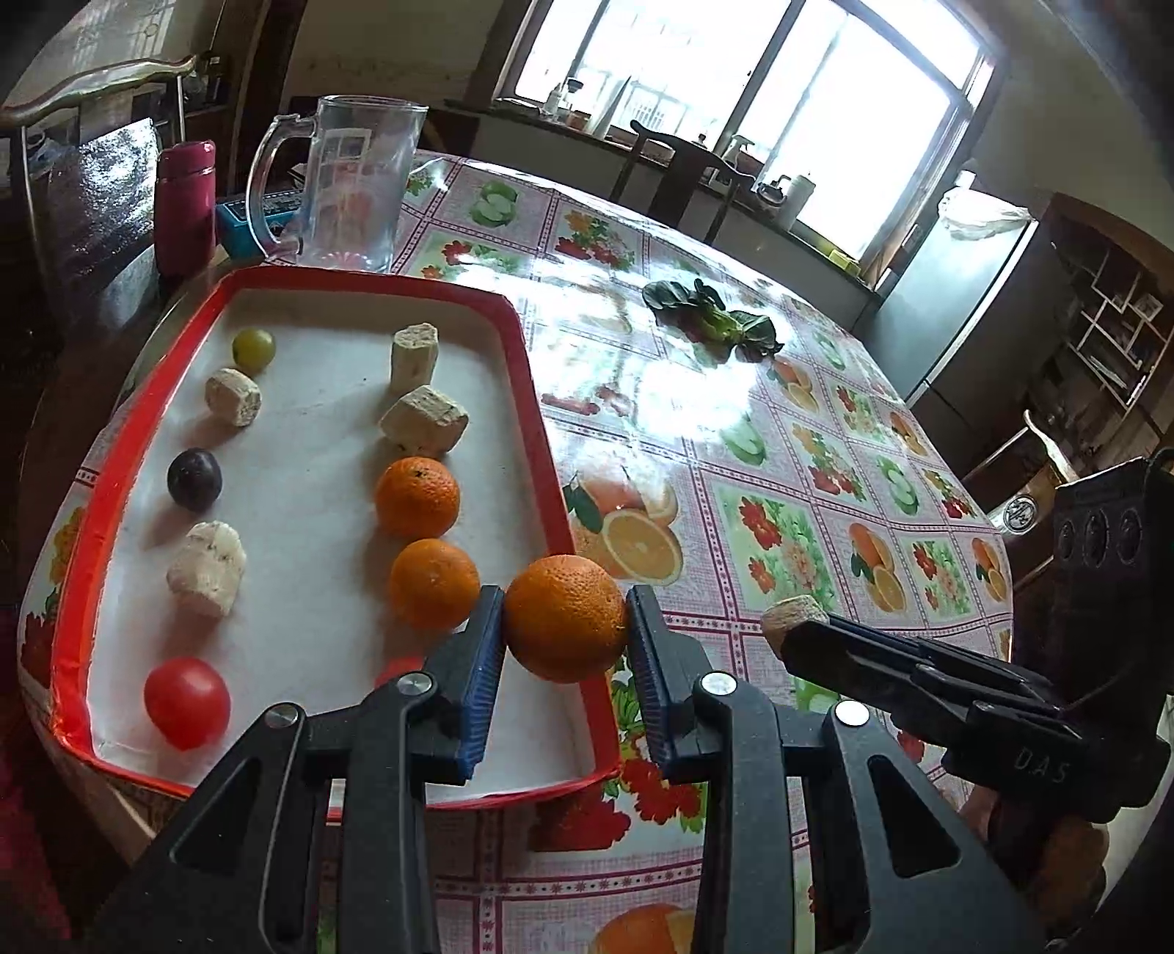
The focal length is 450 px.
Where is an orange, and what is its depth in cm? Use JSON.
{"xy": [564, 627], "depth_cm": 10.1}
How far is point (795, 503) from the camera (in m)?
0.319
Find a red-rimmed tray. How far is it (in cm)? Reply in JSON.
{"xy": [307, 634], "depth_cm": 14.4}
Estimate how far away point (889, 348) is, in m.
1.418
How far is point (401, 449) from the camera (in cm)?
21.7
